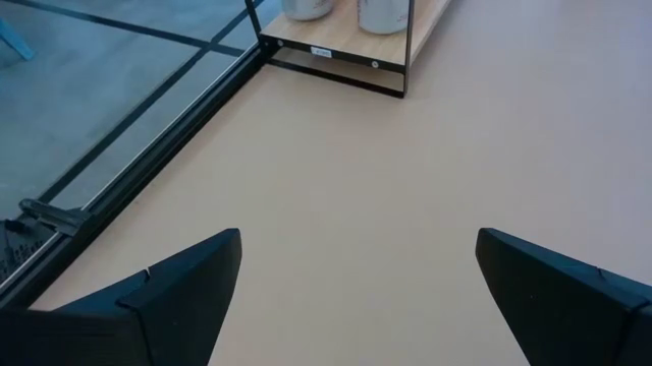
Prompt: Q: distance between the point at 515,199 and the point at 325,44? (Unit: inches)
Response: 10.5 in

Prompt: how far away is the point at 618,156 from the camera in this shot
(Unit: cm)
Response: 32.0 cm

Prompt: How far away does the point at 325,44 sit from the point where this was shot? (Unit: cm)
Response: 38.9 cm

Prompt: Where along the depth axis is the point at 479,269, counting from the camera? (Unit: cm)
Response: 27.4 cm

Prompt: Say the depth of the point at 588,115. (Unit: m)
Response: 0.351 m

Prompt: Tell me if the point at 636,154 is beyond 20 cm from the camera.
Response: yes

